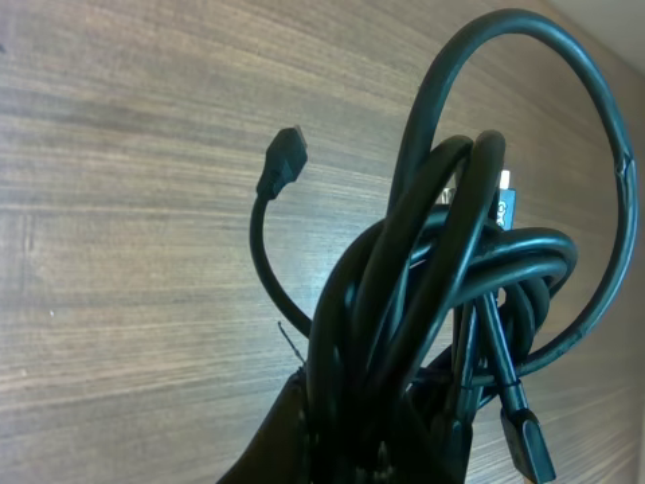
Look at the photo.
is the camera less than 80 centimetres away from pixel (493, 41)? yes
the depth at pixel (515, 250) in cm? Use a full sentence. Relative to the camera, pixel (515, 250) sits at a depth of 10.7 centimetres.
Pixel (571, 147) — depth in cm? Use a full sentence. The camera's distance to pixel (571, 147) comes out to 54.1 centimetres.
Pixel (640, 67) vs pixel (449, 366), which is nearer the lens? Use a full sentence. When pixel (640, 67) and pixel (449, 366) are compared by distance to the camera, the closer is pixel (449, 366).
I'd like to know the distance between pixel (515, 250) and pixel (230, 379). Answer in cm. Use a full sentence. The straight-line distance between pixel (515, 250) and pixel (230, 379) is 24.1 centimetres.
